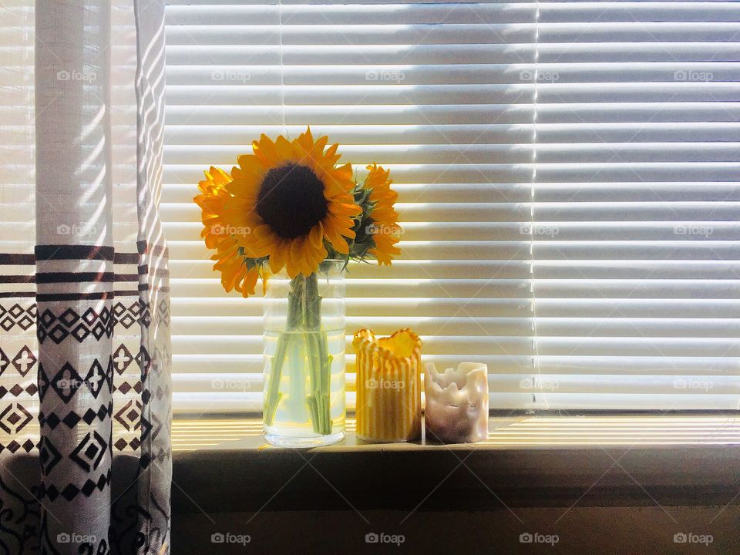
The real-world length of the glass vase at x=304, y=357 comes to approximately 20.6 centimeters.
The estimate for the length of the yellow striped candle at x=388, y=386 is 11.8 centimeters.
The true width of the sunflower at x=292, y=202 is 14.6 centimeters.
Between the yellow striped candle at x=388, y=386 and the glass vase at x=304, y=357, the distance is 9.9 centimeters.
